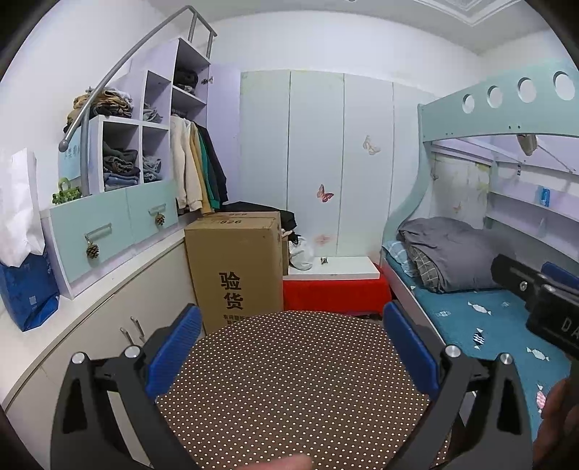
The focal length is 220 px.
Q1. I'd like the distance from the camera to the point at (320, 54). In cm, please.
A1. 124.4 centimetres.

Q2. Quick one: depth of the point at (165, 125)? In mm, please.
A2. 910 millimetres.

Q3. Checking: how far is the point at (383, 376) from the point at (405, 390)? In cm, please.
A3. 6.0 centimetres.

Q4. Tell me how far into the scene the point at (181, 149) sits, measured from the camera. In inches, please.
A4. 39.5 inches.

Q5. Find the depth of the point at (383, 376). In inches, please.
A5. 14.2 inches.

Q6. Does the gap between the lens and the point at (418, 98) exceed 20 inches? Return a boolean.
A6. True

